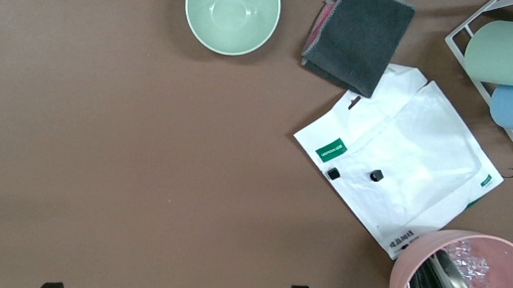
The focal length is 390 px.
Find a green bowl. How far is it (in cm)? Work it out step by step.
Location: (234, 0)
Edge pixels: (185, 5), (279, 5)
Size in pixels = 279 - 185 = 94 px
Physical size: about 12.0 cm
Depth = focal length * physical size / size in pixels = 390 * 12.0 / 94 = 49.8 cm
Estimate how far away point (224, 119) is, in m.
0.560
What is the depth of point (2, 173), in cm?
56.0
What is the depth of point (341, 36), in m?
0.530
